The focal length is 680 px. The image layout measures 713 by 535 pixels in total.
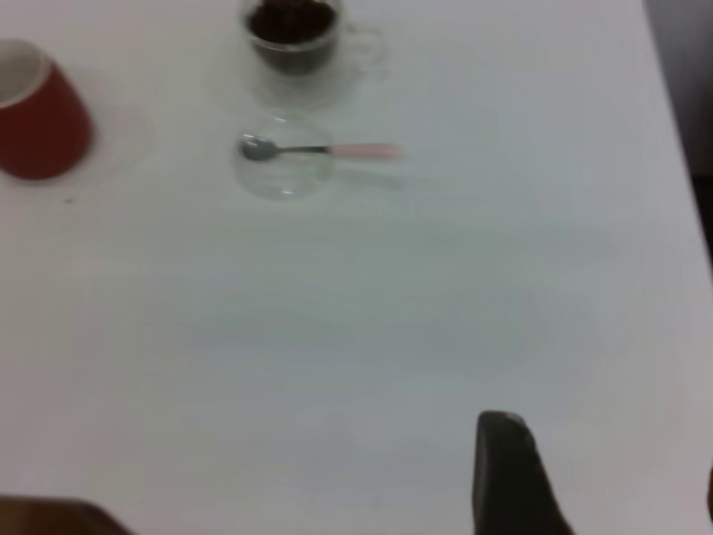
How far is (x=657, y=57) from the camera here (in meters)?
0.60

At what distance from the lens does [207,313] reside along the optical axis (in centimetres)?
50.3

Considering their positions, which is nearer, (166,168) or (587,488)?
(587,488)

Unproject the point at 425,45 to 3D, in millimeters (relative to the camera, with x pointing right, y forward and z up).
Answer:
(68, 619, 208)

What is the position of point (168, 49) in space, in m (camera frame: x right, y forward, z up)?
(-0.166, 0.623, 0.205)

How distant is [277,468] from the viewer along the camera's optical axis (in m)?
0.45

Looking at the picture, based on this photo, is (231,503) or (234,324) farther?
(234,324)

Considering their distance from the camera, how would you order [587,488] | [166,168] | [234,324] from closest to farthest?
[587,488] < [234,324] < [166,168]

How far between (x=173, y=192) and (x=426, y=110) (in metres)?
0.22

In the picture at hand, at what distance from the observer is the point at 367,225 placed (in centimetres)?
53.4

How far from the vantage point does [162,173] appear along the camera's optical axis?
22.08 inches

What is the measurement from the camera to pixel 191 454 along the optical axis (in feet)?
1.50

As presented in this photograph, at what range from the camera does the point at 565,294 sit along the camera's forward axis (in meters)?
0.50

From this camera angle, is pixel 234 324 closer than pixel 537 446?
No

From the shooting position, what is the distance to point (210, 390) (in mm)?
476

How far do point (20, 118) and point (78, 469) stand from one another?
0.843 ft

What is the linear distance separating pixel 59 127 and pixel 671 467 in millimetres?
508

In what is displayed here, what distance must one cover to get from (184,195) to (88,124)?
0.355 feet

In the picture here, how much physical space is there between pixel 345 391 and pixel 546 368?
0.463 feet

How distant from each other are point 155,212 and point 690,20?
0.74 m

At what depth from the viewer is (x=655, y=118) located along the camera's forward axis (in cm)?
57.4

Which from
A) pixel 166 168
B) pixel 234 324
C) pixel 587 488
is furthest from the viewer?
pixel 166 168

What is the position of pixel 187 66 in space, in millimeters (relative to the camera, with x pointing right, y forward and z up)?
(-146, 614, 187)
